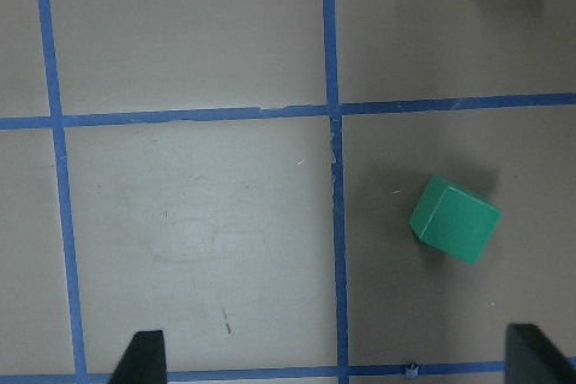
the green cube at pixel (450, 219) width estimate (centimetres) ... 6
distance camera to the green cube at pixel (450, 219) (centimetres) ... 44
